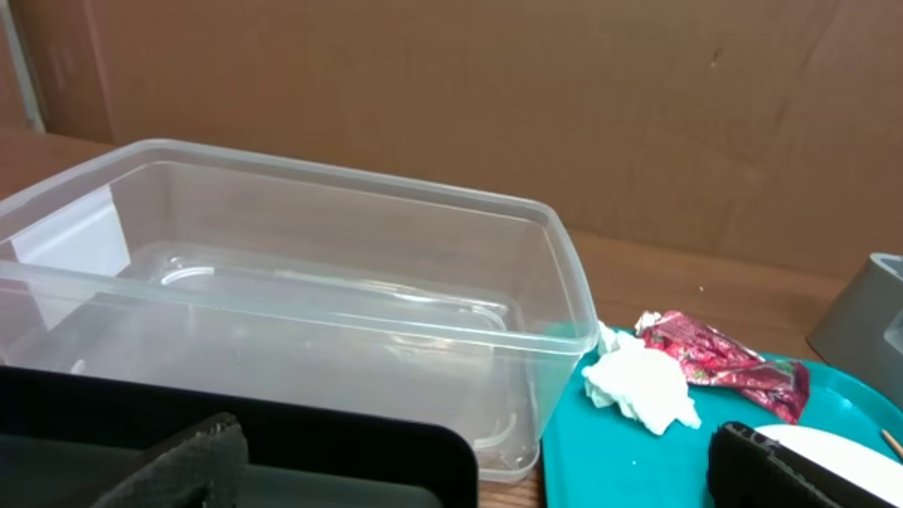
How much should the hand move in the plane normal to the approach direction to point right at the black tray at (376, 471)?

Left by 5.6 centimeters, down by 14.2 centimeters

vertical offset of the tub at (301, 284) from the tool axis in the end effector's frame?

Down by 11.8 centimeters

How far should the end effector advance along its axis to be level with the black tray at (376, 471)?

~11.8 centimeters

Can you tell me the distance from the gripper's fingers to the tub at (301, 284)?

~34.6 centimeters

